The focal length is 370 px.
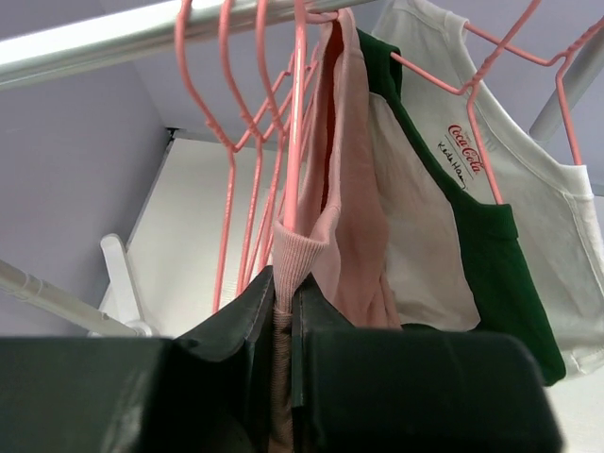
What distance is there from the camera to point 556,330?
1.088ft

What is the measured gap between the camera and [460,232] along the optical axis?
1.029 feet

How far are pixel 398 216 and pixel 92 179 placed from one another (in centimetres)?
45.6

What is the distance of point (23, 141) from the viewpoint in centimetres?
43.5

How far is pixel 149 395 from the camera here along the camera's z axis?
0.04 meters

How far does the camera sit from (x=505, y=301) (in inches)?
11.32

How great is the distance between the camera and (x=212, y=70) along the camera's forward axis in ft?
1.95

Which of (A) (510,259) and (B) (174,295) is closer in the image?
(A) (510,259)

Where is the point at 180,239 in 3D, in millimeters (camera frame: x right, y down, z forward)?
(-201, 12, 631)

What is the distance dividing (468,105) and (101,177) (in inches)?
20.80

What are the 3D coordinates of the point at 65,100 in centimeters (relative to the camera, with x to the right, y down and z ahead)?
(-31.2, -17.7, 48.9)

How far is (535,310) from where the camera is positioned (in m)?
0.27

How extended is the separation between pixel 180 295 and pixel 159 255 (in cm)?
8.6

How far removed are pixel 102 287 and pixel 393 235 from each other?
19.23 inches

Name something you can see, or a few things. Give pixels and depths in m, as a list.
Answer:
- green-and-white shirt (472, 237): 0.297 m
- white shirt (528, 160): 0.309 m

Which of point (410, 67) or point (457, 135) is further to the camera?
point (457, 135)

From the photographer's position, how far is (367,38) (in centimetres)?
34.5

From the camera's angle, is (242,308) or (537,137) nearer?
(242,308)
